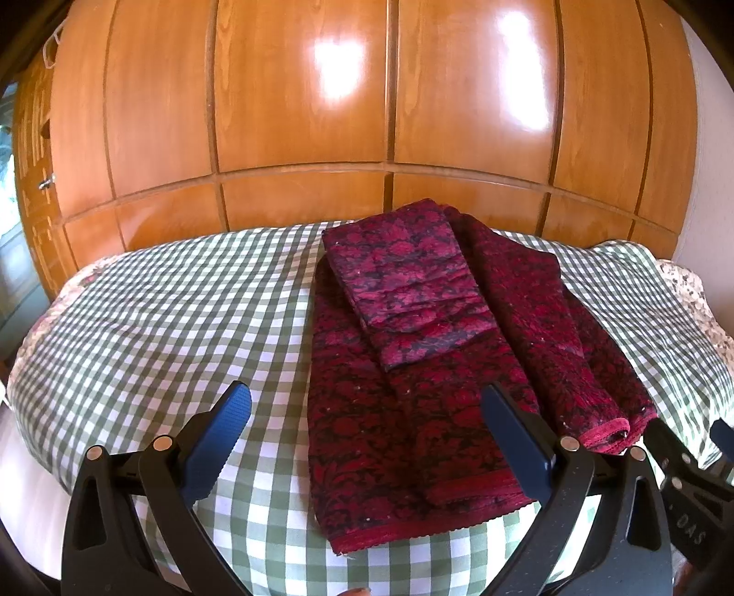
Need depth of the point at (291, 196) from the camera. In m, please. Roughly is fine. about 0.57 metres
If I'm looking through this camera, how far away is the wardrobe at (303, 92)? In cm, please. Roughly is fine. about 43 centimetres
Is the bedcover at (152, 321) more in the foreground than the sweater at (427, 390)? no
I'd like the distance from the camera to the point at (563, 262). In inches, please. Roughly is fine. about 20 inches
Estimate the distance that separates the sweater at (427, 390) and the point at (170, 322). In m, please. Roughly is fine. about 0.36 metres
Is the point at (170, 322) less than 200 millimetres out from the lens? no
